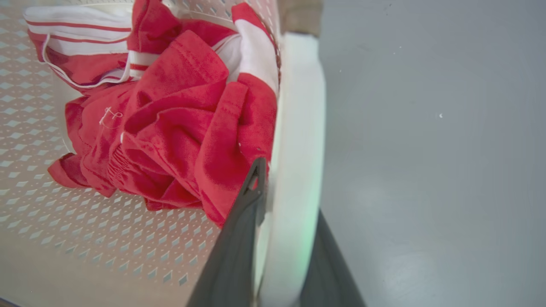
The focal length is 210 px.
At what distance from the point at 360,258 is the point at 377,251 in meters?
0.023

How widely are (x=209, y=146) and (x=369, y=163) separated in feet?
0.568

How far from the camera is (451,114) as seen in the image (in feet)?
0.653

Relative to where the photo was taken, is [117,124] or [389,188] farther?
[389,188]

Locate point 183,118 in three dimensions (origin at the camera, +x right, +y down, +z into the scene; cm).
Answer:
(-6.2, -2.3, 14.7)

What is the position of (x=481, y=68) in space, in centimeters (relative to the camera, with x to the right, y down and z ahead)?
(19.4, -7.6, 18.3)

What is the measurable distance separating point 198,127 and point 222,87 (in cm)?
3.5

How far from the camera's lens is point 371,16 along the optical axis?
0.188m

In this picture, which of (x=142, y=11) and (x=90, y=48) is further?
(x=90, y=48)

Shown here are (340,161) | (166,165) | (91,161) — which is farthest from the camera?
(340,161)

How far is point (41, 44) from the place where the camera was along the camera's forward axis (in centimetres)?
19.0

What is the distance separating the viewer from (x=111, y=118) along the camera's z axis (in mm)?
175

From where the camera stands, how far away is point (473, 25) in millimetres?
174

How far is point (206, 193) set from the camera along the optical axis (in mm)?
134

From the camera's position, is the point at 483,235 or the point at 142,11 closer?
the point at 142,11

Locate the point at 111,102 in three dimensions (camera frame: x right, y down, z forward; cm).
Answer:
(-13.8, -4.2, 17.9)

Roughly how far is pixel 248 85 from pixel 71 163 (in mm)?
203

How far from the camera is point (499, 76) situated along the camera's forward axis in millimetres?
183

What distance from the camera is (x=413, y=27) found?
181 mm

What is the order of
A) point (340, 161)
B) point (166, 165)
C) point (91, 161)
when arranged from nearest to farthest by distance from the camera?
1. point (166, 165)
2. point (91, 161)
3. point (340, 161)

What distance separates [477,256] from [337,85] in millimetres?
266

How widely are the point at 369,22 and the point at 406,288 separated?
1.033ft

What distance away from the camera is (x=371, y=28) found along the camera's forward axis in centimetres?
18.7
